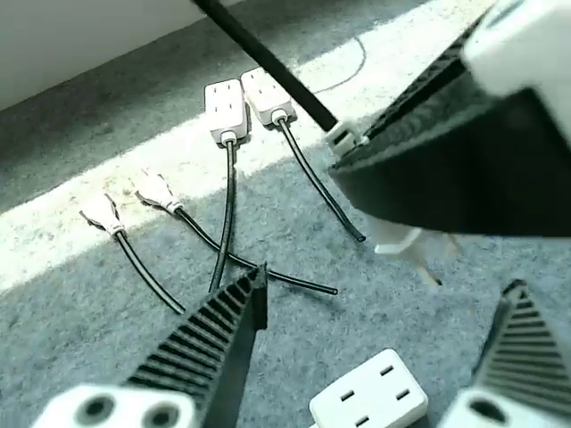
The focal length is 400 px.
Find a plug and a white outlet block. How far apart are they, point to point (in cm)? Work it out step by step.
Plug: pixel (225, 104), depth ≈ 31.8 cm
White outlet block: pixel (266, 97), depth ≈ 31.6 cm
Difference in the image plane ≈ 3.3 cm
Depth difference = 31.8 - 31.6 = 0.2 cm
Total distance = sqrt(difference in the image plane^2 + depth difference^2) = sqrt(3.3^2 + 0.2^2) = 3.3 cm
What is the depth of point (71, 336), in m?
0.247
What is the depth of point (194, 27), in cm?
43.1
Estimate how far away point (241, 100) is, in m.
0.323
